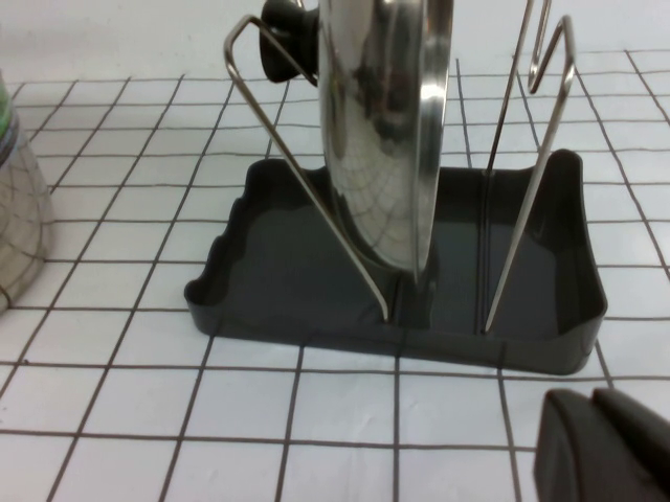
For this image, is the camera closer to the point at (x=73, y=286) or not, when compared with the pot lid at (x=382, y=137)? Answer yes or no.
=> no
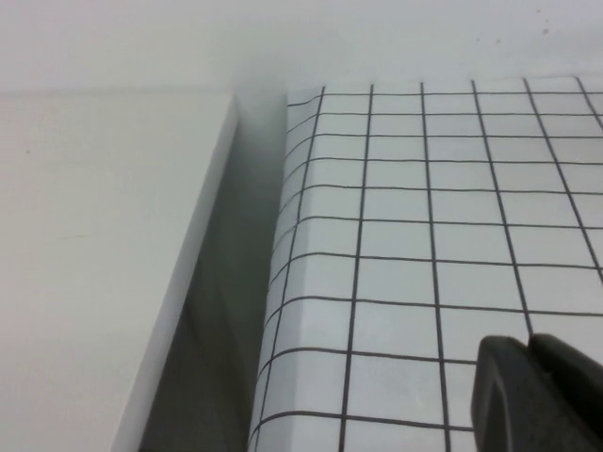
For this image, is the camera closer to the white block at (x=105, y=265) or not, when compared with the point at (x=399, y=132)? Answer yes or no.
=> yes
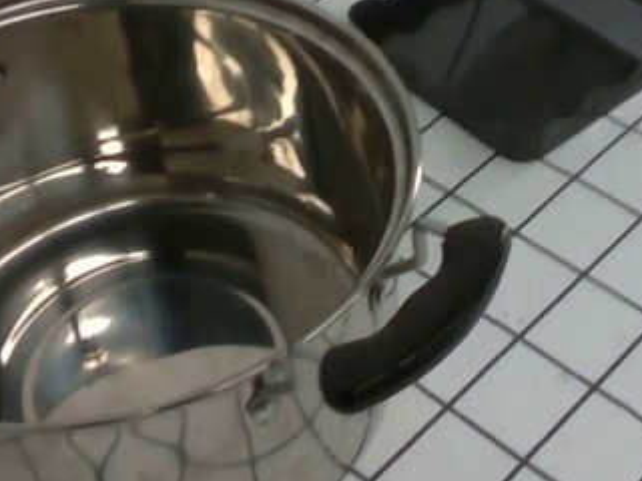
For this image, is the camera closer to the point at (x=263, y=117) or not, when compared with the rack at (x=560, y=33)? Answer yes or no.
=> yes
